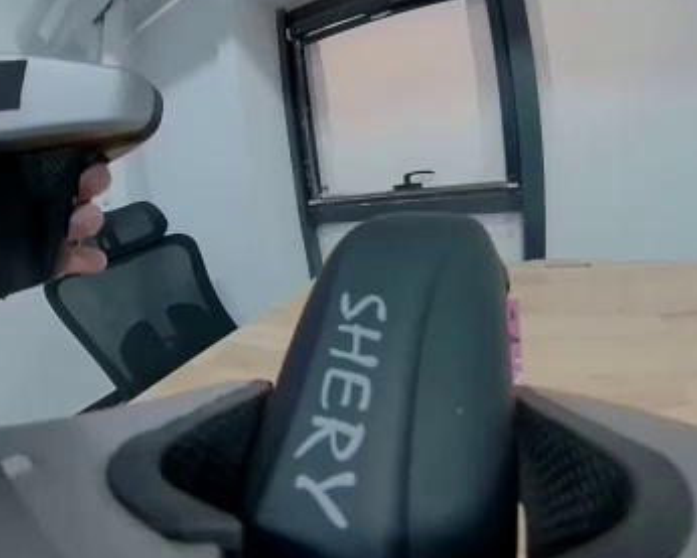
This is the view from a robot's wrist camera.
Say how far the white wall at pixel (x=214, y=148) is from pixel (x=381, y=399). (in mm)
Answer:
1270
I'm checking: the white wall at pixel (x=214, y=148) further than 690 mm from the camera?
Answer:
Yes
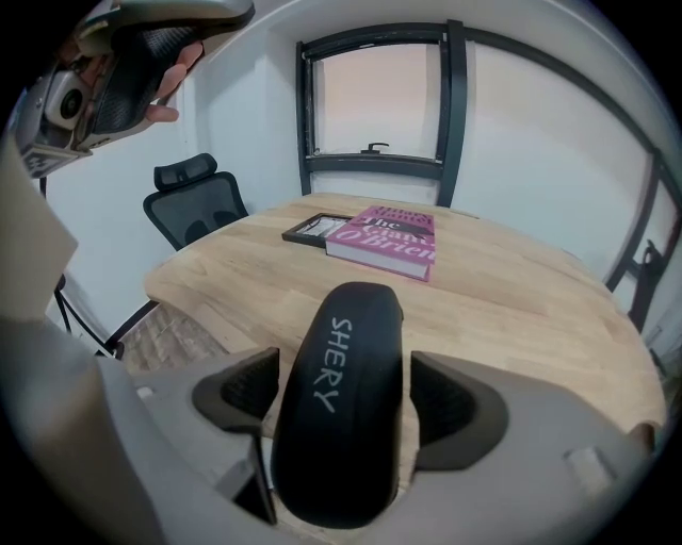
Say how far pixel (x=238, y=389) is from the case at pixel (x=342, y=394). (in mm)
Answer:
53
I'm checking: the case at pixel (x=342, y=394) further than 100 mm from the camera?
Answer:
No
